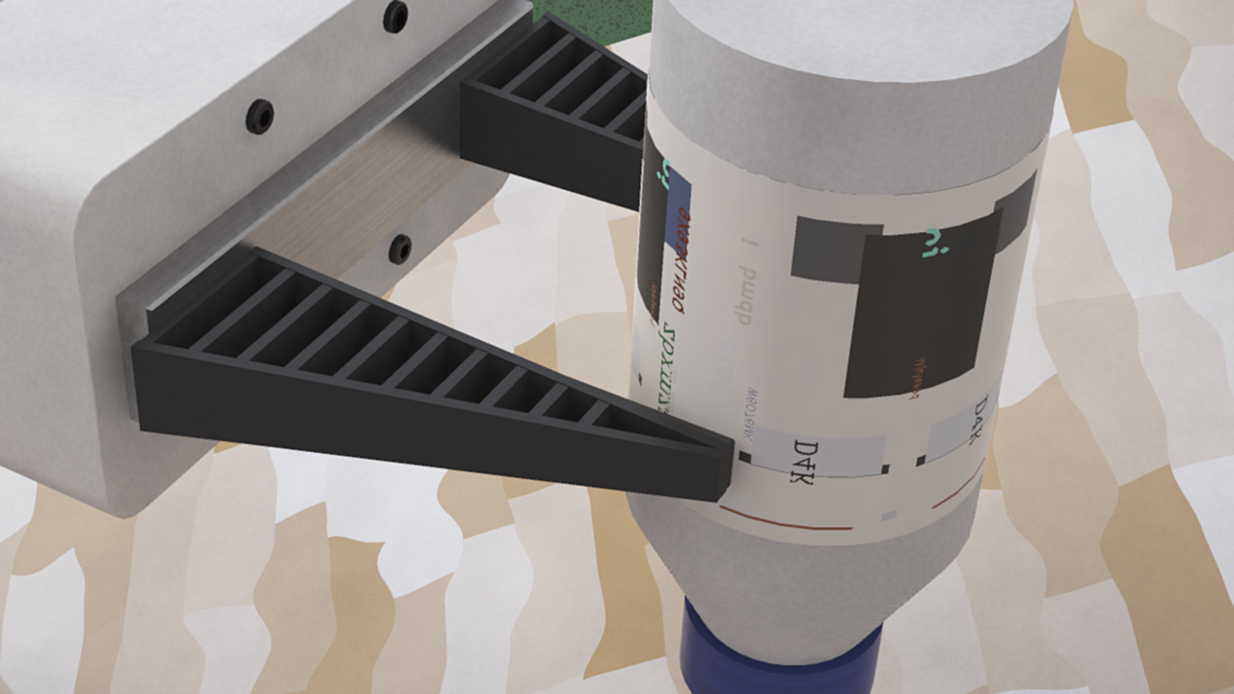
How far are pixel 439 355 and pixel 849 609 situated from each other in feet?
0.213

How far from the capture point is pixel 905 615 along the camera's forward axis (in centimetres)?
48.6

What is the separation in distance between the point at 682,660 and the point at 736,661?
16 mm

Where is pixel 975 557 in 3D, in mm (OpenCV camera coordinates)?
(81, 48, 491)

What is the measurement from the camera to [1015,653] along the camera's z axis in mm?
470

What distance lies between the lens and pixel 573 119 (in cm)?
33.3

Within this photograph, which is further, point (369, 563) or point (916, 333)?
point (369, 563)

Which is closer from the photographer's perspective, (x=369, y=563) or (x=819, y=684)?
(x=819, y=684)

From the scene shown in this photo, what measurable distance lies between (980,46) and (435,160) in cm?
11.5

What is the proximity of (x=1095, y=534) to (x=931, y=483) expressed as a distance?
0.213 meters

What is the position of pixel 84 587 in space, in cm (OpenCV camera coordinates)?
(-14.1, 6.4, 57.6)

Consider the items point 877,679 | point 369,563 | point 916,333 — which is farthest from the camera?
point 369,563

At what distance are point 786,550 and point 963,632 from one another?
203mm

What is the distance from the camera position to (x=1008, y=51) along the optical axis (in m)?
0.249

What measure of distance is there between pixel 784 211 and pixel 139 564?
1.182ft

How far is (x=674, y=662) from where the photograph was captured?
1.633 ft

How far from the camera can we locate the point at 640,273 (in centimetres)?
28.4

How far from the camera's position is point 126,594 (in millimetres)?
570

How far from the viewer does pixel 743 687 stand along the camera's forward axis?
31.7cm

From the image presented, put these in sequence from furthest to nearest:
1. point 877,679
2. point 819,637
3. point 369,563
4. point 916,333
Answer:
1. point 369,563
2. point 877,679
3. point 819,637
4. point 916,333

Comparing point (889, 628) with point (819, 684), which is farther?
point (889, 628)

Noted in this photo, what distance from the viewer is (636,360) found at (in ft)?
0.956

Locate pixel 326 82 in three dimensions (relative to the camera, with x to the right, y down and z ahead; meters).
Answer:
(-0.042, -0.038, 0.315)
